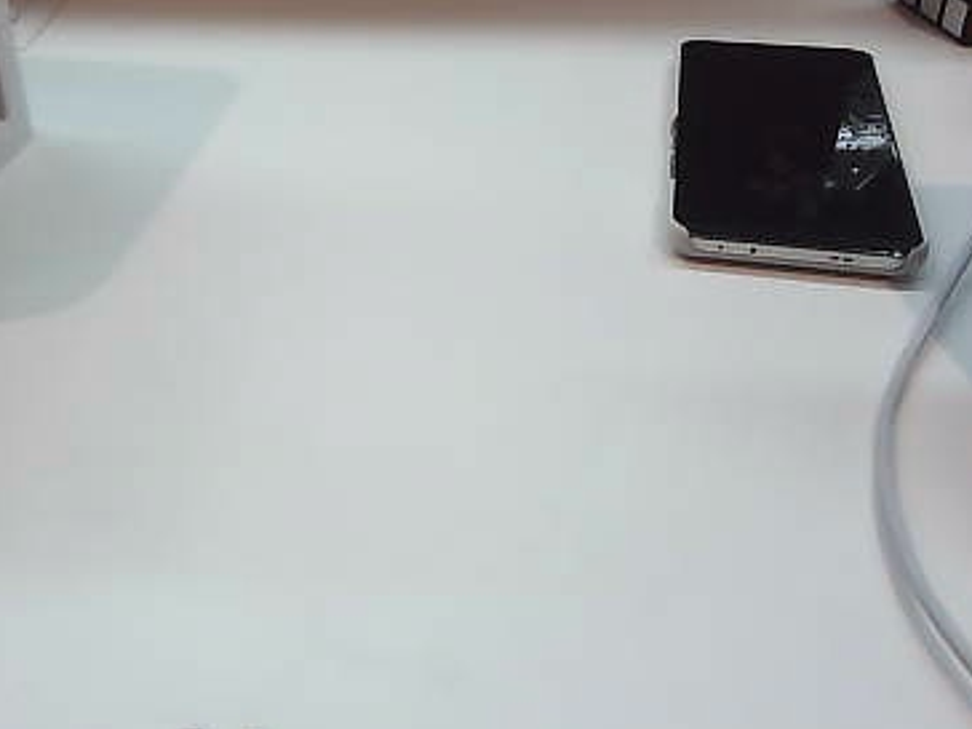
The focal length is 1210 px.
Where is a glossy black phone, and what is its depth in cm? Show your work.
Pixel: (794, 153)
Edge pixels: (672, 152), (904, 166)
Apparent span = √((904 - 672)² + (166 - 152)²) = 232 px
Actual span ≈ 7.8 cm
Depth = focal length × actual span / apparent span = 1210 × 7.8 / 232 = 40.7 cm
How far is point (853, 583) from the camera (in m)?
0.285
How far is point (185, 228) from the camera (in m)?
0.421
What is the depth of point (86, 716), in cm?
25.9
